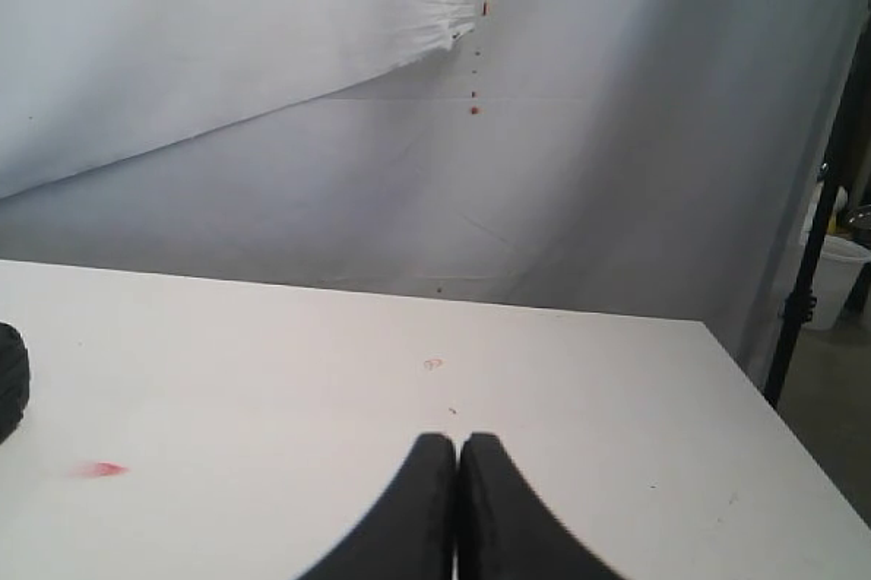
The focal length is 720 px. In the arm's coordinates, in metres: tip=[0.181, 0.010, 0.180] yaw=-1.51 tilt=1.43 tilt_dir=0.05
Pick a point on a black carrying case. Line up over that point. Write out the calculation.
Black carrying case: pixel (5, 361)
Spot straight below the gripper: below the picture
Error right in the picture ≈ -0.245 m
Error up in the picture ≈ 0.281 m
Picture right, in the arm's axes = (cos(yaw), sin(yaw)) = (cos(-1.51), sin(-1.51)) = (0.061, -0.998)
Picture up, in the arm's axes = (-sin(yaw), cos(yaw)) = (0.998, 0.061)
Move = error right × picture right + error up × picture up = -0.245 × (0.061, -0.998) + 0.281 × (0.998, 0.061) = (0.265, 0.262) m
New position = tip + move = (0.181, 0.010) + (0.265, 0.262) = (0.446, 0.272) m
Distance to move = √(0.265² + 0.262²) = 0.373 m
Already lined up (within 0.02 m)? 0.373 ≥ 0.02, so no
